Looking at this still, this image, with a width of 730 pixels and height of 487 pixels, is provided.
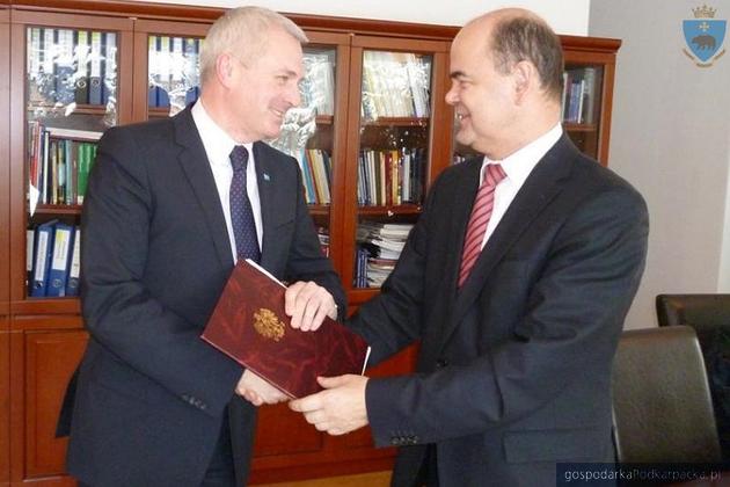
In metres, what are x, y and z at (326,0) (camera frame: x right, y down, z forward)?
(-0.17, -1.05, 3.54)

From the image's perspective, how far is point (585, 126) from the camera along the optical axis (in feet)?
12.7

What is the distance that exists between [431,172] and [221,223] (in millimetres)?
1910

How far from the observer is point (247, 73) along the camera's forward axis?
1.90 m

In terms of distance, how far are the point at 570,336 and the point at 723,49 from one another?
3366 mm

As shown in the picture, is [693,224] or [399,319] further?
[693,224]

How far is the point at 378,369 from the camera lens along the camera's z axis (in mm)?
3594

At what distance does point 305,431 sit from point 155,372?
1894mm

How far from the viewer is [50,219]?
3.20 metres

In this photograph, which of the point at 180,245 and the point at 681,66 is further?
the point at 681,66

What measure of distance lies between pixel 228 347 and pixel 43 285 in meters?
1.86

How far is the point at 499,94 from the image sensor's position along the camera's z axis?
1690 millimetres

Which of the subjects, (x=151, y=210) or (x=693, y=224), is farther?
(x=693, y=224)

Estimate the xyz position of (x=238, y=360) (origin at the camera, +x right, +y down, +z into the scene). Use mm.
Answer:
(-249, 229, 1608)

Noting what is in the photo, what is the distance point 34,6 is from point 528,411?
237cm

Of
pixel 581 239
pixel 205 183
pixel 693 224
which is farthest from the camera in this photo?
pixel 693 224

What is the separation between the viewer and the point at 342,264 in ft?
11.5

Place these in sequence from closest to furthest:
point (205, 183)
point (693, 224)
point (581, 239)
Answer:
1. point (581, 239)
2. point (205, 183)
3. point (693, 224)

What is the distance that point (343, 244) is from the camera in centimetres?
350

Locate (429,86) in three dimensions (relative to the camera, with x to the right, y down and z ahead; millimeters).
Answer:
(282, -689, 3598)

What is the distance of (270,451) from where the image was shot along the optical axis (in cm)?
347

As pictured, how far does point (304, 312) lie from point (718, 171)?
3.23 metres

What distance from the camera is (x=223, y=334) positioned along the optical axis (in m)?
1.59
